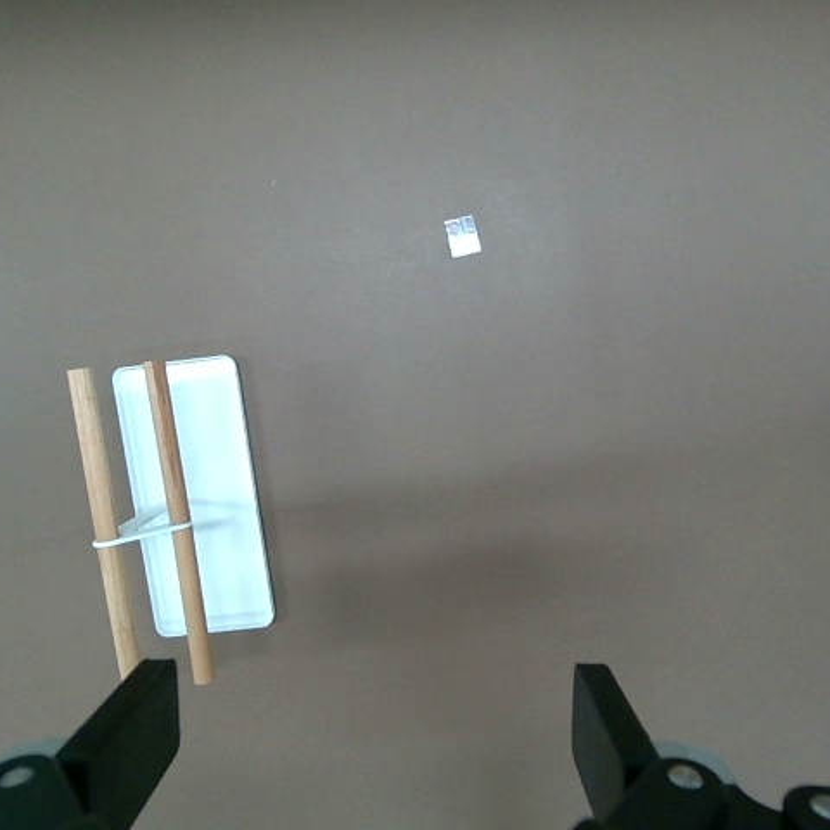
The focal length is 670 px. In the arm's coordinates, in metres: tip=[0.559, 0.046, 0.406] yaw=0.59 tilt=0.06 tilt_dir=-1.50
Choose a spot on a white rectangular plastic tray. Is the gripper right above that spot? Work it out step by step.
White rectangular plastic tray: pixel (204, 388)
Spot straight below the gripper: (423, 427)
Gap right in the picture ≈ -0.184 m
Gap up in the picture ≈ 0.039 m
Picture right, in the arm's axes = (cos(yaw), sin(yaw)) = (cos(0.59), sin(0.59)) = (0.831, 0.556)
Picture up, in the arm's axes = (-sin(yaw), cos(yaw)) = (-0.556, 0.831)
Move = gap right × picture right + gap up × picture up = -0.184 × (0.831, 0.556) + 0.039 × (-0.556, 0.831) = (-0.175, -0.070) m
New position = tip + move = (0.559, 0.046) + (-0.175, -0.070) = (0.384, -0.024) m
Length of the move = √((-0.175)² + (-0.070)²) = 0.188 m
Lined up (within 0.02 m)? 0.188 ≥ 0.02, so no
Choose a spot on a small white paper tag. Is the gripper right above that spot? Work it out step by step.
Small white paper tag: pixel (462, 237)
Spot straight below the gripper: (423, 427)
Gap right in the picture ≈ 0.036 m
Gap up in the picture ≈ 0.156 m
Picture right, in the arm's axes = (cos(yaw), sin(yaw)) = (cos(0.59), sin(0.59)) = (0.831, 0.556)
Picture up, in the arm's axes = (-sin(yaw), cos(yaw)) = (-0.556, 0.831)
Move = gap right × picture right + gap up × picture up = 0.036 × (0.831, 0.556) + 0.156 × (-0.556, 0.831) = (-0.057, 0.150) m
New position = tip + move = (0.559, 0.046) + (-0.057, 0.150) = (0.502, 0.196) m
Length of the move = √((-0.057)² + 0.150²) = 0.160 m
Lined up (within 0.02 m)? 0.160 ≥ 0.02, so no
